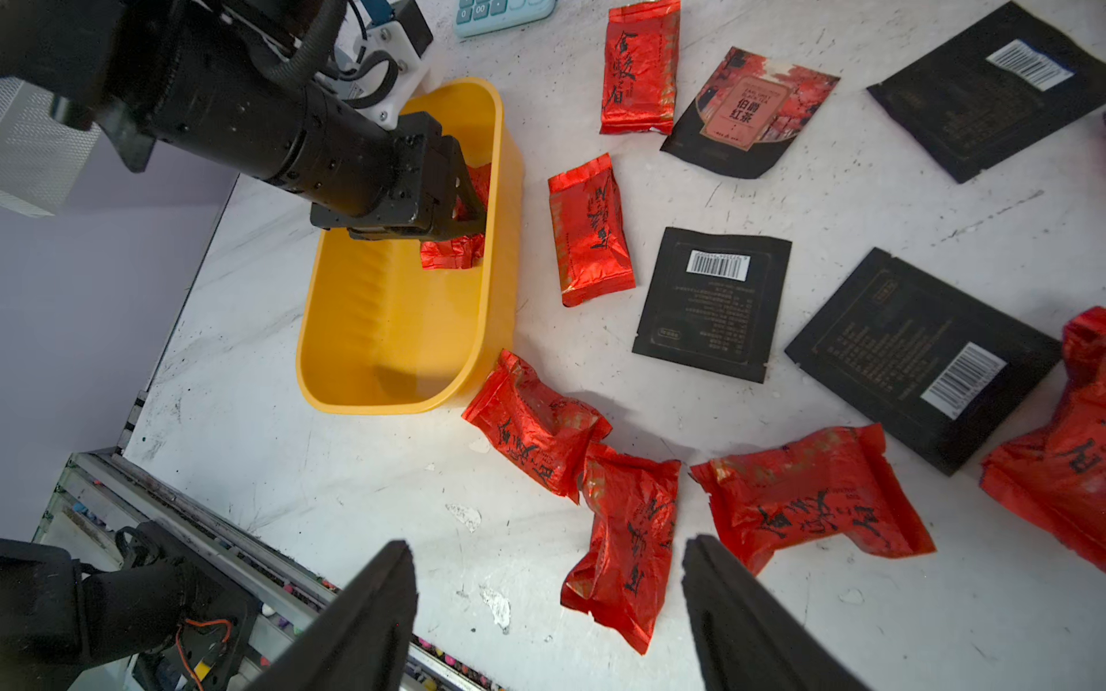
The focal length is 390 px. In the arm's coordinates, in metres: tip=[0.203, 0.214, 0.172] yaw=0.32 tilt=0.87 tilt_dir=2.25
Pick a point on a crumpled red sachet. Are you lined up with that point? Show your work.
Crumpled red sachet: pixel (622, 538)
Going straight down, the gripper lands at: (643, 518)
Offset right in the picture ≈ -0.009 m
Offset up in the picture ≈ -0.010 m
Picture right, in the arm's axes = (cos(yaw), sin(yaw)) = (cos(0.32), sin(0.32)) = (0.949, 0.315)
Picture up, in the arm's axes = (-sin(yaw), cos(yaw)) = (-0.315, 0.949)
Move = offset right * picture right + offset up * picture up = -0.009 * (0.949, 0.315) + (-0.010) * (-0.315, 0.949) = (-0.005, -0.012) m
New position = tip + move = (0.203, 0.214) + (-0.005, -0.012) = (0.198, 0.202) m
Distance to move = sqrt((-0.005)^2 + (-0.012)^2) = 0.013 m
Lined up (within 0.02 m)? 0.013 < 0.02, so yes
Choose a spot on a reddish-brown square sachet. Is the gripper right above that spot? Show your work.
Reddish-brown square sachet: pixel (752, 107)
Going straight down, the gripper lands at: (643, 518)
Offset right in the picture ≈ 0.092 m
Offset up in the picture ≈ 0.248 m
Picture right, in the arm's axes = (cos(yaw), sin(yaw)) = (cos(0.32), sin(0.32)) = (0.949, 0.315)
Picture up, in the arm's axes = (-sin(yaw), cos(yaw)) = (-0.315, 0.949)
Move = offset right * picture right + offset up * picture up = 0.092 * (0.949, 0.315) + 0.248 * (-0.315, 0.949) = (0.009, 0.264) m
New position = tip + move = (0.203, 0.214) + (0.009, 0.264) = (0.212, 0.478) m
Distance to move = sqrt(0.009^2 + 0.264^2) = 0.264 m
Lined up (within 0.02 m)? 0.264 >= 0.02, so no
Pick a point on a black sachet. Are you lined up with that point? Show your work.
Black sachet: pixel (988, 83)
Going straight down, the gripper lands at: (643, 518)
Offset right in the picture ≈ 0.211 m
Offset up in the picture ≈ 0.221 m
Picture right, in the arm's axes = (cos(yaw), sin(yaw)) = (cos(0.32), sin(0.32)) = (0.949, 0.315)
Picture up, in the arm's axes = (-sin(yaw), cos(yaw)) = (-0.315, 0.949)
Move = offset right * picture right + offset up * picture up = 0.211 * (0.949, 0.315) + 0.221 * (-0.315, 0.949) = (0.131, 0.276) m
New position = tip + move = (0.203, 0.214) + (0.131, 0.276) = (0.334, 0.490) m
Distance to move = sqrt(0.131^2 + 0.276^2) = 0.306 m
Lined up (within 0.02 m)? 0.306 >= 0.02, so no
